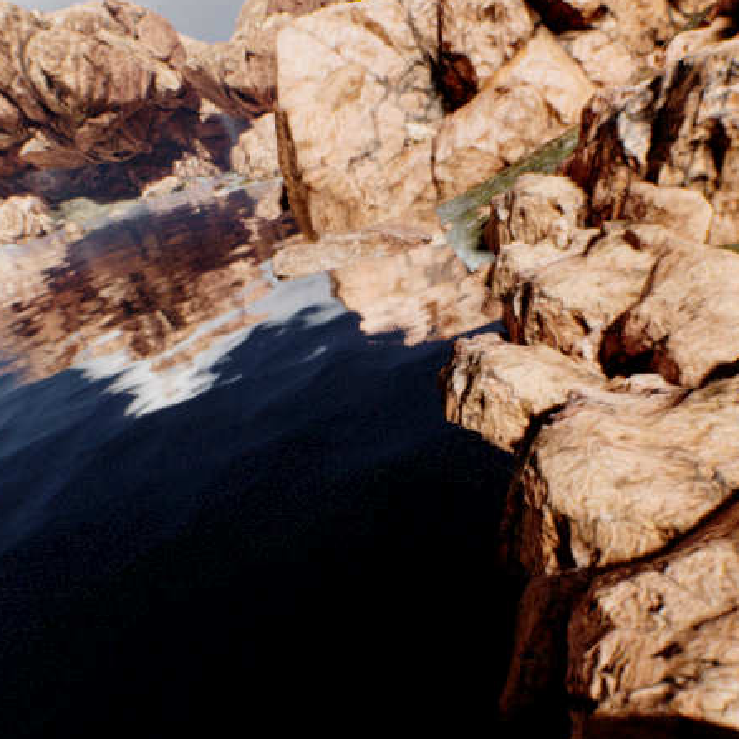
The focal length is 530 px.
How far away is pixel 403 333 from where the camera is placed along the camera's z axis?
29.2 m

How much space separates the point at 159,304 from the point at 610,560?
1778 inches

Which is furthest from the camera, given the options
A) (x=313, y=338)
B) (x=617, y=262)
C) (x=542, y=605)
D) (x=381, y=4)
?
(x=381, y=4)

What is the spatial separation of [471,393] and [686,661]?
45.0 feet

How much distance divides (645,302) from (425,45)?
2037 inches

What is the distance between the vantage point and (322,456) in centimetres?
2102

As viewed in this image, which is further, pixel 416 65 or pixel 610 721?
pixel 416 65

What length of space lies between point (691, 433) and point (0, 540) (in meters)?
24.9

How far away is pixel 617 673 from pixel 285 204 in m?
72.3

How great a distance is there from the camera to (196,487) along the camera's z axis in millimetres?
21304

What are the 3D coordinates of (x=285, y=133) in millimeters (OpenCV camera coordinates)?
(-9109, -25681, 59042)

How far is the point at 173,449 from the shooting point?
80.4 feet

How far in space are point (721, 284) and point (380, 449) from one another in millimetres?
12961

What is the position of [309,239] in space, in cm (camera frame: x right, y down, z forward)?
(-616, -1322, 5487)

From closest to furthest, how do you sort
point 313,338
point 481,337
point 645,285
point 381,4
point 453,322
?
point 645,285 → point 481,337 → point 453,322 → point 313,338 → point 381,4

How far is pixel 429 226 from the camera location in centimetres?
4741

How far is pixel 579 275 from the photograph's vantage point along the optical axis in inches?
851

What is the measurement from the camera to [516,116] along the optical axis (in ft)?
162

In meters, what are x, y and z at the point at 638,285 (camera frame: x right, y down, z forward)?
(10.53, -3.24, 20.76)

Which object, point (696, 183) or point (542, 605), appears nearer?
point (542, 605)

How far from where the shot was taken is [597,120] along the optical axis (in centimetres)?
3173

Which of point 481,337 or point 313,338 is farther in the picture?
point 313,338

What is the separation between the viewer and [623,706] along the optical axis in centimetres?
664
